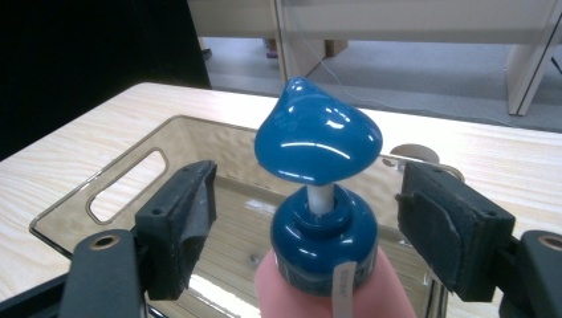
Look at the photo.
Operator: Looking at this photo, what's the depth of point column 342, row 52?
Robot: approximately 219.2 centimetres
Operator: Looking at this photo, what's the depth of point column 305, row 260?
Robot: approximately 9.1 centimetres
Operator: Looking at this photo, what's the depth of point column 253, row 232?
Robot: approximately 26.4 centimetres
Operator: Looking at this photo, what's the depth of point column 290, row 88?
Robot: approximately 9.2 centimetres
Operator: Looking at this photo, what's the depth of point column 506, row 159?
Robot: approximately 28.7 centimetres
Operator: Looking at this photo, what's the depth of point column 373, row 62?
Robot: approximately 198.7 centimetres
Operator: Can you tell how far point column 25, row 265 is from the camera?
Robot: approximately 27.4 centimetres
